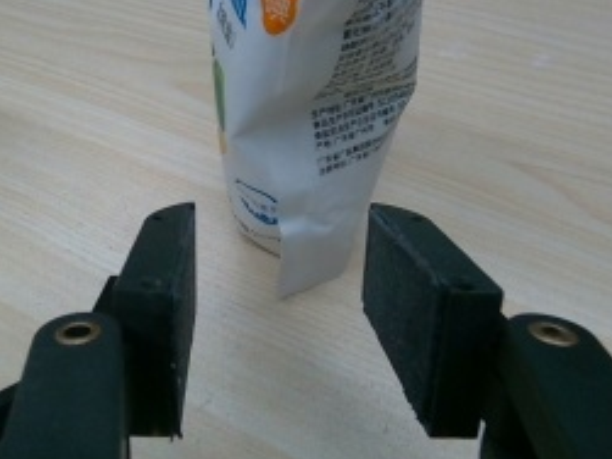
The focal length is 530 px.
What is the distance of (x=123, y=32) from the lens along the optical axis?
28.0 cm

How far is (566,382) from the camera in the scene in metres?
0.066

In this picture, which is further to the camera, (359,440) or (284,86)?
(359,440)

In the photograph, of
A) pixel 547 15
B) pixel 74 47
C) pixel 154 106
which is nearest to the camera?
pixel 154 106

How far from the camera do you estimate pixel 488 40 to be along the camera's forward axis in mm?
290

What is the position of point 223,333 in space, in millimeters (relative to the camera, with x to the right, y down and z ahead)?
(-28, 34, 175)

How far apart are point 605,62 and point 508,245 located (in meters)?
0.139

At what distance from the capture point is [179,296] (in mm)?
76

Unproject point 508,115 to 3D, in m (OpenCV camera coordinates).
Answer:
(0.090, -0.051, 0.251)

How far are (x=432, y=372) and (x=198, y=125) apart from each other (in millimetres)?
182

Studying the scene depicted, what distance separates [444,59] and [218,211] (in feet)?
0.486

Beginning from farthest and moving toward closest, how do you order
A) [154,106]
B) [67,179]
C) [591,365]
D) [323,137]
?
1. [154,106]
2. [67,179]
3. [323,137]
4. [591,365]

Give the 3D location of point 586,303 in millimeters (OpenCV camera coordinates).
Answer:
(94, 25, 195)

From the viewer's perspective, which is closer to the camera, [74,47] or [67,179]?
[67,179]

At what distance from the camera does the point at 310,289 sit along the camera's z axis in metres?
0.188

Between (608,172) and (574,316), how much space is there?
73 mm

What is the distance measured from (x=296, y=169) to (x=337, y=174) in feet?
0.046

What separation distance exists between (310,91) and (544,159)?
0.145 metres

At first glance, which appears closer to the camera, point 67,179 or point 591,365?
point 591,365

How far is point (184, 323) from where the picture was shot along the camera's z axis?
3.25 inches

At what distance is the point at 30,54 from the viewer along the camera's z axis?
263 mm

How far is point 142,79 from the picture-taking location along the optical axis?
255mm

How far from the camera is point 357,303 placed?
0.187 m
